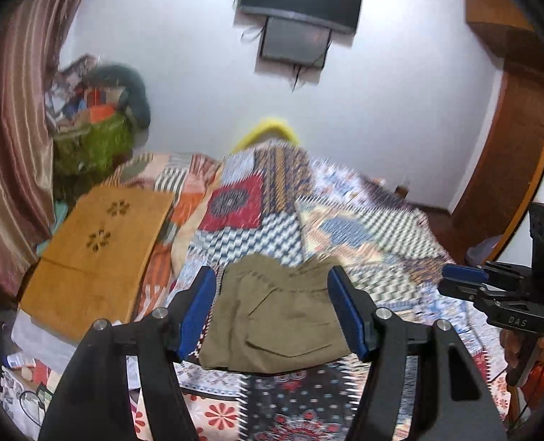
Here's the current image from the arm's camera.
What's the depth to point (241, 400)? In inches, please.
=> Roughly 8.5 in from the viewpoint.
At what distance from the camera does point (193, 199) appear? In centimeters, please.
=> Around 75.7 cm.
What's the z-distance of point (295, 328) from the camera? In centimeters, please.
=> It's 28.2 cm away.
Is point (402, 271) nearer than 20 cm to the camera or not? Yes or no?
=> No
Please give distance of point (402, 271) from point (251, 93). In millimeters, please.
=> Around 1307 mm, point to point.
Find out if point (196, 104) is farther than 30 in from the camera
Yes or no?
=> Yes
